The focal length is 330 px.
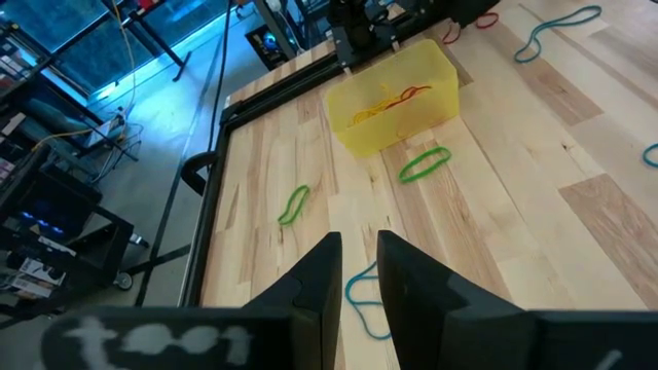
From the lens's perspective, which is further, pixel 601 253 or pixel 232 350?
pixel 601 253

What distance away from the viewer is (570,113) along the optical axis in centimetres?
39.6

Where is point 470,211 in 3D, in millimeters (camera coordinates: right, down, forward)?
(159, 26, 381)

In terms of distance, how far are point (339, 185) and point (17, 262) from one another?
2.36m

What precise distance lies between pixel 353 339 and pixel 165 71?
17.410 feet

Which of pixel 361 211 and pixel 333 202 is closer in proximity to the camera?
pixel 361 211

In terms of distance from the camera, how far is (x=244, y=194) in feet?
2.00

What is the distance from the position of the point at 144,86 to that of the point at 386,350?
17.601ft

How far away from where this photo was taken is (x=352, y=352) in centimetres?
34.8

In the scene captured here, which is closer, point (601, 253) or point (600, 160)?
point (601, 253)

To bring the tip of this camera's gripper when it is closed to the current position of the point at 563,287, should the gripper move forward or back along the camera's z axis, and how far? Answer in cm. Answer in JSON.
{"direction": "forward", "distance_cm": 18.5}

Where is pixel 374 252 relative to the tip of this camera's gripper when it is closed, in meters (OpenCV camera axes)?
(0.043, 0.059, 0.298)

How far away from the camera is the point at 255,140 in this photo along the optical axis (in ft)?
2.33

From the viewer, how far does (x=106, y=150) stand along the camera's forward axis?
3727 millimetres

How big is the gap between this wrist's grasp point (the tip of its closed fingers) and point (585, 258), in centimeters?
29.5

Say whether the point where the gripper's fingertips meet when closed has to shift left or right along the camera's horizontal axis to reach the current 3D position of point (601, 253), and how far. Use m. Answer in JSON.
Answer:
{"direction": "right", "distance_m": 0.233}

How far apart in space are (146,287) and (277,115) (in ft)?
5.74

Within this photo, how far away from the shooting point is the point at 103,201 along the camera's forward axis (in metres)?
3.03

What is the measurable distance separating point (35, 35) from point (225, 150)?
14.563ft

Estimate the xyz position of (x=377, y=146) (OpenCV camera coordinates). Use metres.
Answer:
(0.070, -0.063, 0.504)

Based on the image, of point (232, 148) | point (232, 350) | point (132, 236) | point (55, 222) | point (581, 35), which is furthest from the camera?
point (55, 222)

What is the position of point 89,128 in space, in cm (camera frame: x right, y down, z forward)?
(-264.7, -65.1, 361.6)

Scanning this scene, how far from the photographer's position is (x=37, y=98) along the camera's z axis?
346.8cm

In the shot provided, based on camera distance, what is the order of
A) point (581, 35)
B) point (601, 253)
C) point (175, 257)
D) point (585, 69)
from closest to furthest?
point (601, 253) → point (585, 69) → point (581, 35) → point (175, 257)

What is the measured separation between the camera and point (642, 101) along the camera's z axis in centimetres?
36.3

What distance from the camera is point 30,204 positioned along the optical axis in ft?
8.49

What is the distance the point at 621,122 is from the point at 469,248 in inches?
8.53
